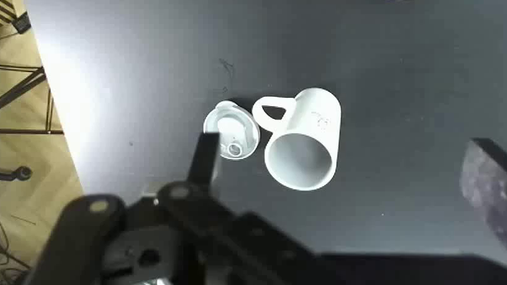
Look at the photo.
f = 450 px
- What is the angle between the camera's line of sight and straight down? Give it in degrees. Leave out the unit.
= 38
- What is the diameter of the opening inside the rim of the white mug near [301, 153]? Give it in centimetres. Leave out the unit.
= 7.6
